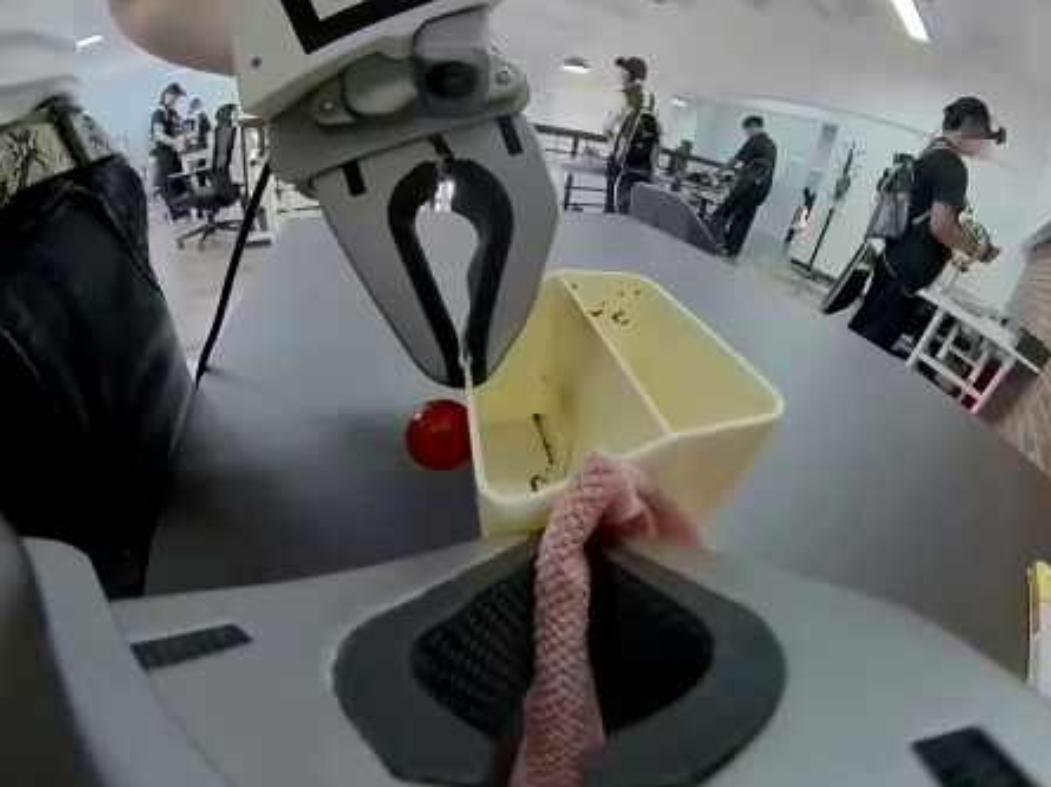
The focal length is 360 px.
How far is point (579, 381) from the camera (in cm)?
18.8
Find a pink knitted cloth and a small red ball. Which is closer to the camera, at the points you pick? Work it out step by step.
Pink knitted cloth: pixel (608, 502), depth ~ 9.0 cm
Small red ball: pixel (440, 426), depth ~ 13.8 cm
Depths: 9.0 < 13.8
Closer to the camera: pink knitted cloth
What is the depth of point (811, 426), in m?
0.280
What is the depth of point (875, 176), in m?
3.236
